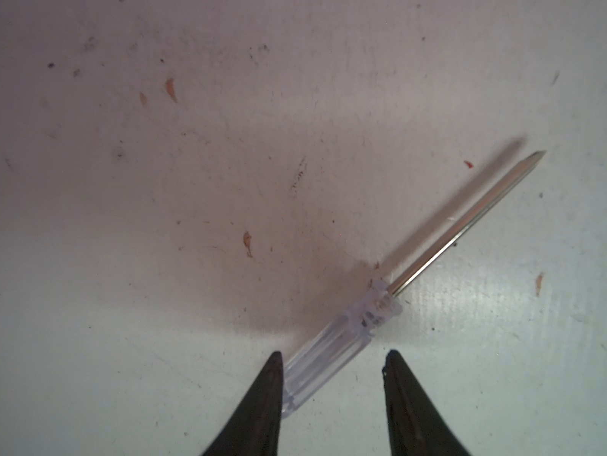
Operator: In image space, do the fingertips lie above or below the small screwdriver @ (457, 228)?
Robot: below
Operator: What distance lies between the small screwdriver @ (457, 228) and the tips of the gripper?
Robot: 7 cm
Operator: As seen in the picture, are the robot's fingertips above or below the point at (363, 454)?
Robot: above
